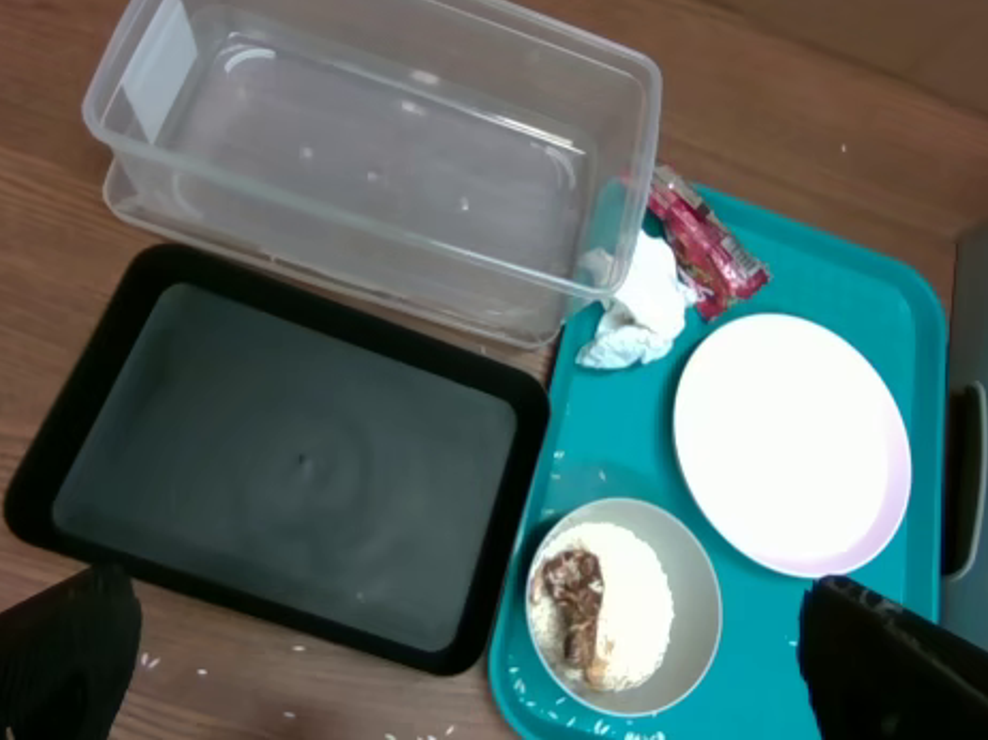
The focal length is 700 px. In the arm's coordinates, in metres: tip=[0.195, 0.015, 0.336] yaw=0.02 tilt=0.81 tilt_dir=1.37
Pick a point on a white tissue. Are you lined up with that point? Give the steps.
White tissue: at (649, 304)
Spot straight below the gripper: (338, 592)
Offset right in the image: about 0.195 m
Offset up in the image: about 0.189 m
Image right, in the arm's axes = (cos(yaw), sin(yaw)) = (cos(0.02), sin(0.02)) = (1.000, 0.020)
Image up, in the arm's axes = (-sin(yaw), cos(yaw)) = (-0.020, 1.000)
Move = offset right * image right + offset up * image up = 0.195 * (1.000, 0.020) + 0.189 * (-0.020, 1.000) = (0.191, 0.193) m
New position = tip + move = (0.195, 0.015) + (0.191, 0.193) = (0.386, 0.208) m
Length of the move = sqrt(0.191^2 + 0.193^2) = 0.272 m
Lined up (within 0.02 m)? 0.272 >= 0.02, so no
